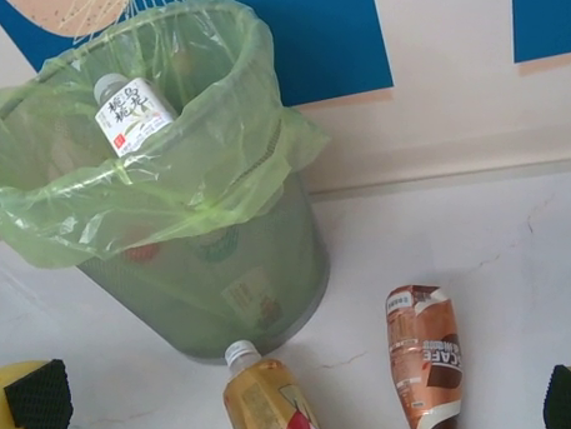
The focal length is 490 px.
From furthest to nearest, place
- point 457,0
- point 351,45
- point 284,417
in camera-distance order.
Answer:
1. point 351,45
2. point 457,0
3. point 284,417

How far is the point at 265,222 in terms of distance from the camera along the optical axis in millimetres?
413

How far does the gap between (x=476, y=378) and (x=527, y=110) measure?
11.68 inches

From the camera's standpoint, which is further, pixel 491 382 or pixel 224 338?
pixel 224 338

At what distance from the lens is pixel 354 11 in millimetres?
484

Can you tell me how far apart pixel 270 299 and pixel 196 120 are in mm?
209

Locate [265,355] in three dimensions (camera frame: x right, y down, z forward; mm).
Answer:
(-20, 146, 509)

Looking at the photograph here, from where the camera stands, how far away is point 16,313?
698 millimetres

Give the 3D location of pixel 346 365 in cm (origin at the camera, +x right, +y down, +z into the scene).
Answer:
(5.9, 14.4, 46.7)

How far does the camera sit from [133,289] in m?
0.423

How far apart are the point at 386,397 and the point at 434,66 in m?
0.334

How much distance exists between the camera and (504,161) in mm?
580

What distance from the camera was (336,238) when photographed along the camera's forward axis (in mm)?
585

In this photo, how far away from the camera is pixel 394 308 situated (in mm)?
426

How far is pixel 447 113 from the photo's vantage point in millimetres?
549

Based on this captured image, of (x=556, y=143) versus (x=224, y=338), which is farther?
(x=556, y=143)

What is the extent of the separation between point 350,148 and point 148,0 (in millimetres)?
282

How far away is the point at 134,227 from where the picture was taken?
330 millimetres

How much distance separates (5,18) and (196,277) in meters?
0.394

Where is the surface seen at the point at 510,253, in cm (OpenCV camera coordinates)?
(22.7, 3.9, 48.7)

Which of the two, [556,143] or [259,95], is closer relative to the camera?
[259,95]

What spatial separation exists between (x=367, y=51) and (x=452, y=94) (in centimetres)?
10.6

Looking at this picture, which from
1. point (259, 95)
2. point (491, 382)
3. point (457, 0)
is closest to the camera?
point (259, 95)
